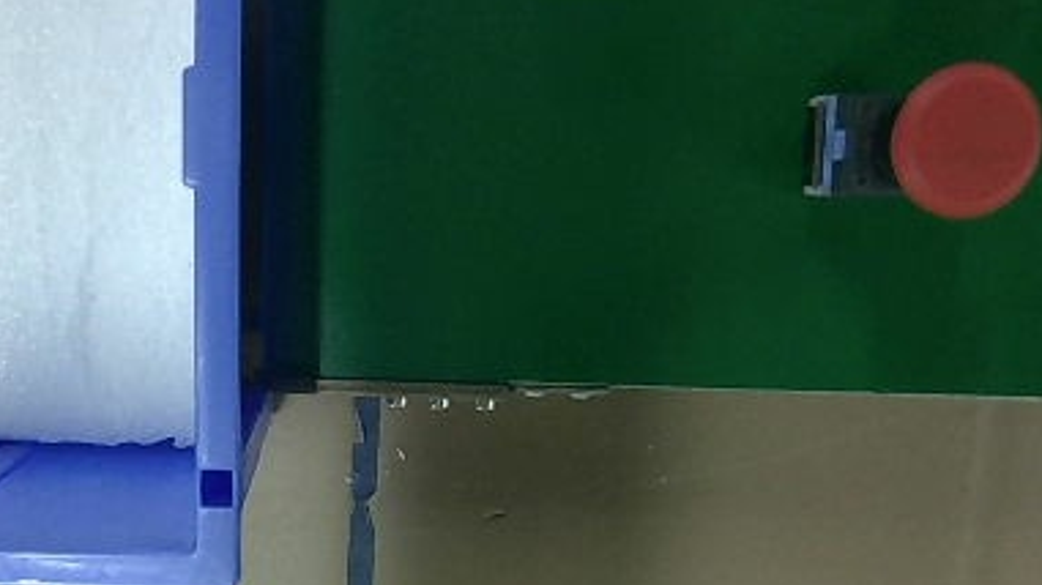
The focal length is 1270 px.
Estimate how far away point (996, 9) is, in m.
0.385
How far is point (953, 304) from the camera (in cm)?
40.2
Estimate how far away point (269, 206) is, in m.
0.391
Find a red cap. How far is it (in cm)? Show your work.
Position in the image: (969, 132)
Edges: (968, 64), (968, 217)
Size in the image = 217 - 64 = 153 px
Actual size ~ 3.9 cm
Distance from the camera = focal length * actual size / size in the image = 1270 * 3.9 / 153 = 32.4 cm
